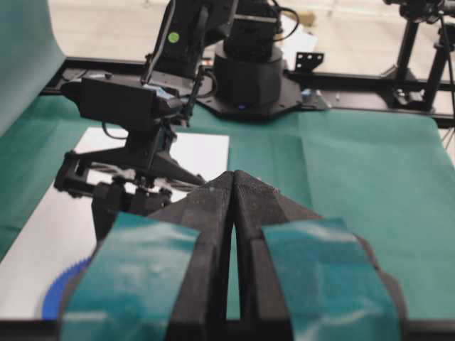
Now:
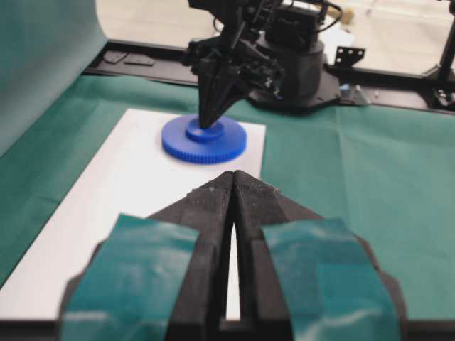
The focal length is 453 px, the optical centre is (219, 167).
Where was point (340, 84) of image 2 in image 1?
[301, 89]
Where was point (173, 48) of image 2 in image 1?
[133, 62]
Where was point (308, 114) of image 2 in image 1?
[270, 122]
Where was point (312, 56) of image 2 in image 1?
[272, 64]
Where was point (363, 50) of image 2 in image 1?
[322, 55]
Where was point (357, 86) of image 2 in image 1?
[318, 91]
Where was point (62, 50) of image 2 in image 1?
[18, 70]
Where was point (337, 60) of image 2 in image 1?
[297, 65]
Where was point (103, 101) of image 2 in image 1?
[63, 122]
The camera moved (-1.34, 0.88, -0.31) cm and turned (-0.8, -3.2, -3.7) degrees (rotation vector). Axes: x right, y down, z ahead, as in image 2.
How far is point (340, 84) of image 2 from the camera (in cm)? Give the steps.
In image 1: (301, 89)
Lens distortion: small
Without the rotation = (301, 89) rotated by (0.8, 3.2, 3.7) degrees = (333, 88)
Shift in x = 333 - 340 = -7 px, too small to triangulate
Depth: about 83.3 cm
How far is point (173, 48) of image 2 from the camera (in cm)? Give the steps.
In image 1: (133, 62)
Lens distortion: small
Without the rotation = (133, 62) rotated by (0.8, 3.2, 3.7) degrees = (166, 52)
Shift in x = 166 - 173 = -7 px, too small to triangulate
Depth: about 90.1 cm
